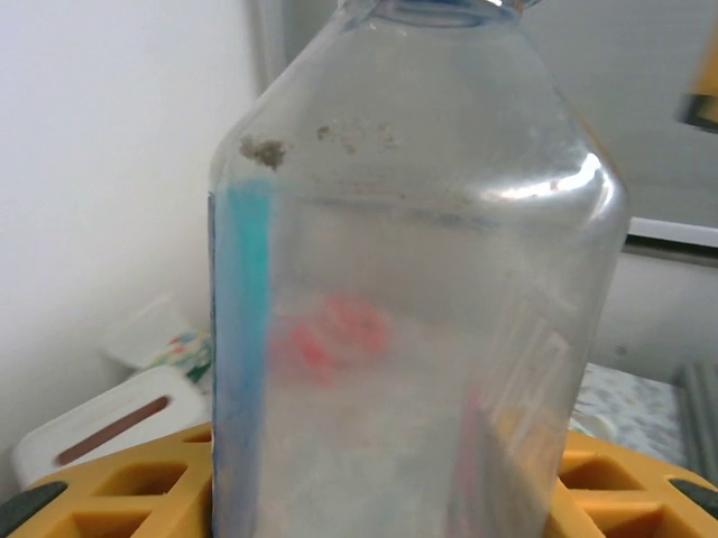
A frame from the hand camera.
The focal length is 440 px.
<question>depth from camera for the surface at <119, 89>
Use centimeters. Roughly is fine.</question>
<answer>That's 58 centimeters.</answer>
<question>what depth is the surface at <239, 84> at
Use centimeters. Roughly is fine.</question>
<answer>Around 78 centimeters.</answer>
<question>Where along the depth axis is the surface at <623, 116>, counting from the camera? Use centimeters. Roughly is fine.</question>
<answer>About 63 centimeters from the camera.</answer>
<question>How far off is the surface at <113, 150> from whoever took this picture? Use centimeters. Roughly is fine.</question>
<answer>About 59 centimeters.</answer>
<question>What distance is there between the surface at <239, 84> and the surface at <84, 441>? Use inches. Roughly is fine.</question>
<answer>It comes to 24 inches.</answer>
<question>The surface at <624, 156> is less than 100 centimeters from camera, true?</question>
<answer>Yes.</answer>
